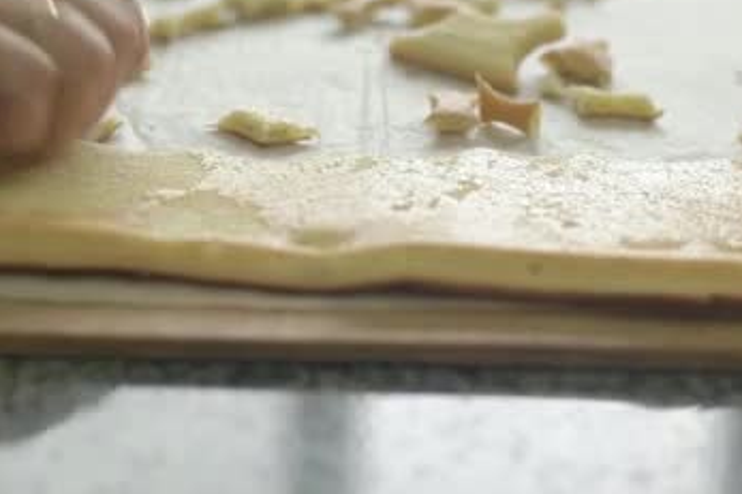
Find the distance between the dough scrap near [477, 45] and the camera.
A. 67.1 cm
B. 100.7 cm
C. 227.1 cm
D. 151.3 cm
A.
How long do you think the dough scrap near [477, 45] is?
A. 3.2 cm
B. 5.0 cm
B.
